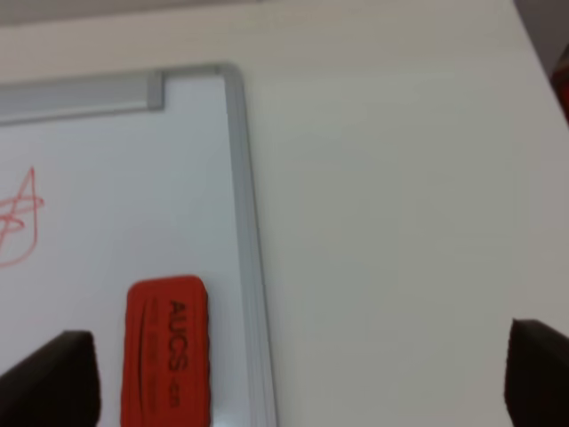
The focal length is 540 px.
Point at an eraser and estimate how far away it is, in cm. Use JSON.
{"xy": [168, 349], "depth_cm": 36.1}
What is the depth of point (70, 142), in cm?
46.4
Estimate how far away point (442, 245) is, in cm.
42.0
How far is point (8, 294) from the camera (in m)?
0.404
